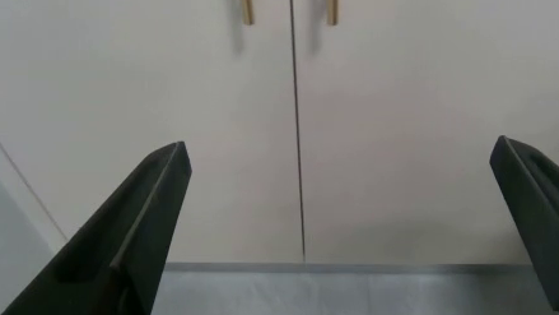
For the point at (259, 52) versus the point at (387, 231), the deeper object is the point at (387, 231).
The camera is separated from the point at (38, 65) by 449 millimeters.
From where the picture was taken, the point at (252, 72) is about 431 millimeters away.
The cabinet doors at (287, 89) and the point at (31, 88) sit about 277 millimeters from each other.
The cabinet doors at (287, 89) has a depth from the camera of 441 millimeters.
